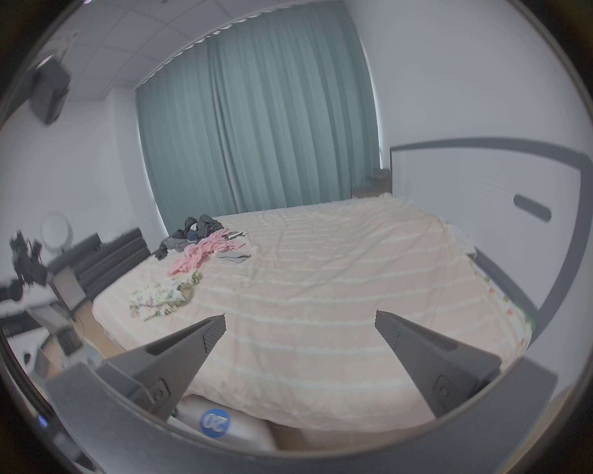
Measure the straight-line distance from the point at (206, 200) to the point at (349, 325). Use metres. Digits only. 2.223
The point at (186, 201) and the point at (228, 237): distance (metres)? Digits only. 1.613
is the point at (317, 316) behind the point at (228, 237) depth-wise
Return a boolean. false
Find the distance between the point at (276, 215) and the camera. Use metres. Digits only. 1.379
Could you check which is nearer to the camera, the point at (186, 201) or the point at (357, 211)? point at (357, 211)
